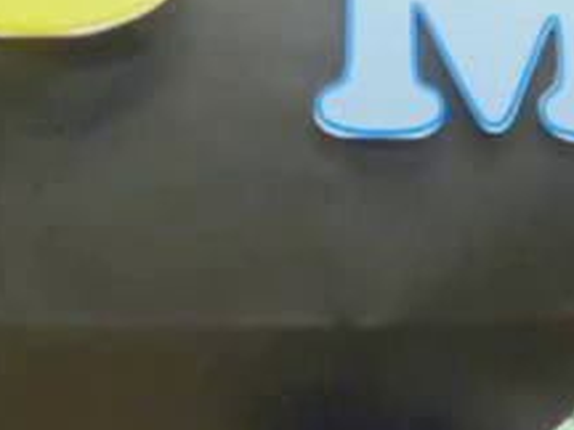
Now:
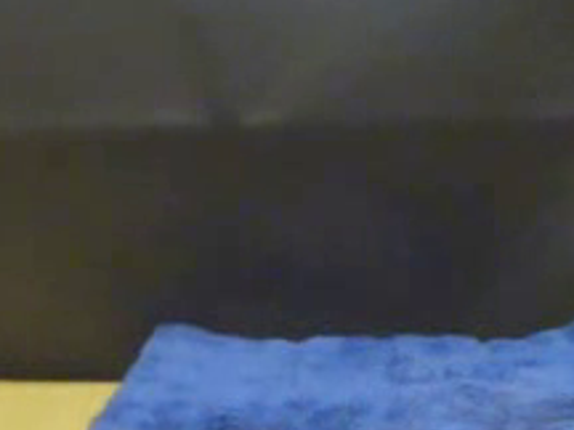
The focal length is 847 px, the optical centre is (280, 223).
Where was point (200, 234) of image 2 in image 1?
[326, 398]
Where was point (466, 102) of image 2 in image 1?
[513, 303]
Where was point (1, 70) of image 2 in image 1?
[187, 279]
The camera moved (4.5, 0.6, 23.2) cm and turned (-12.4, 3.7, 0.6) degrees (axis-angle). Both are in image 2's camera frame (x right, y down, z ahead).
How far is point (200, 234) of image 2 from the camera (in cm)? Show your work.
In image 1: (326, 398)
Lens distortion: too large to triangulate
Depth by eye ~ 54.2 cm
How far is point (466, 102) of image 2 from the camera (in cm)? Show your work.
In image 1: (513, 303)
Lens distortion: too large to triangulate
Depth by eye ~ 54.0 cm
